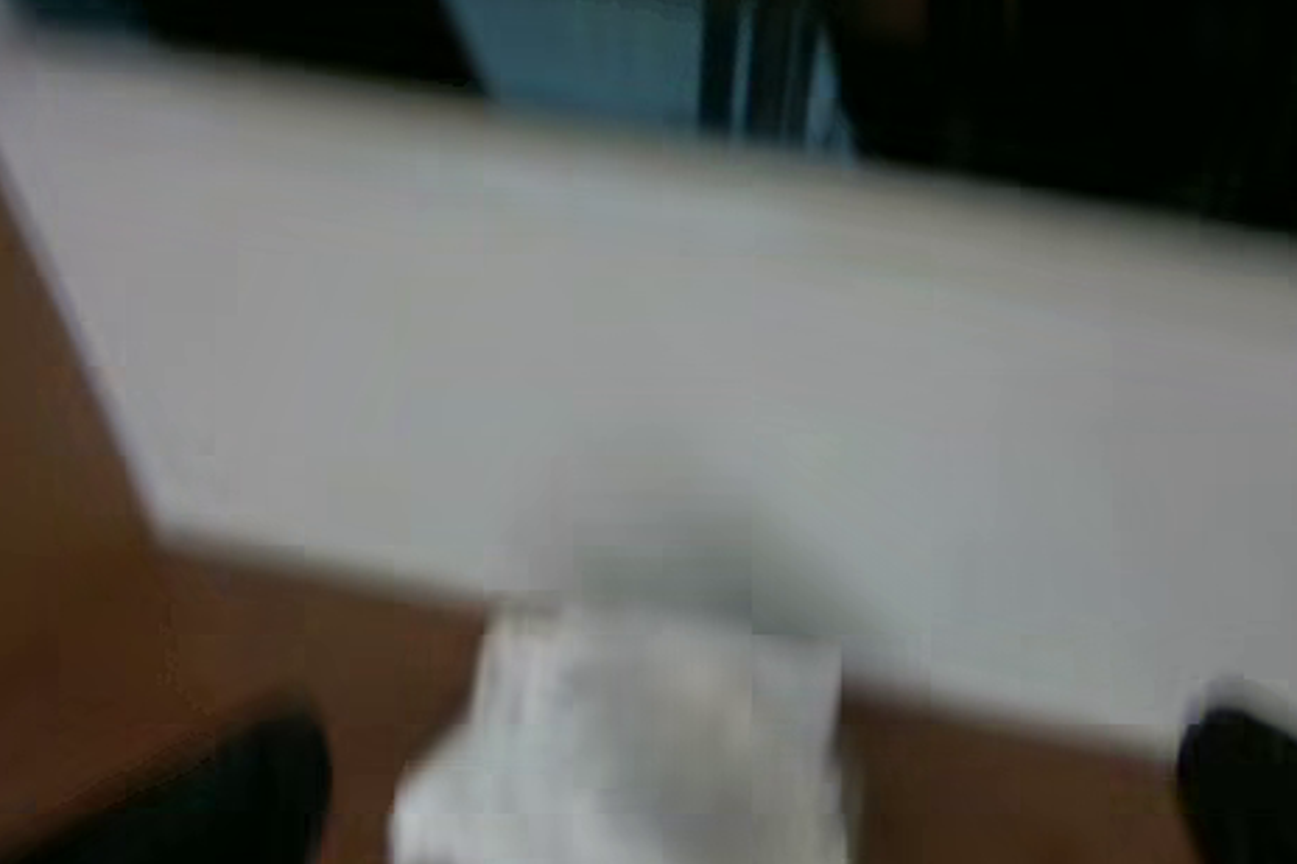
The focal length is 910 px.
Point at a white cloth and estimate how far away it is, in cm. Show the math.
Location: (627, 770)
Endpoints: (417, 766), (839, 766)
Apparent size = 839 - 417 = 422 px
Real size ~ 22.8 cm
Depth = focal length * real size / apparent size = 910 * 22.8 / 422 = 49.2 cm
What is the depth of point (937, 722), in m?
0.685
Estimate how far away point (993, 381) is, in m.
0.535
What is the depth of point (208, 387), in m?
0.669
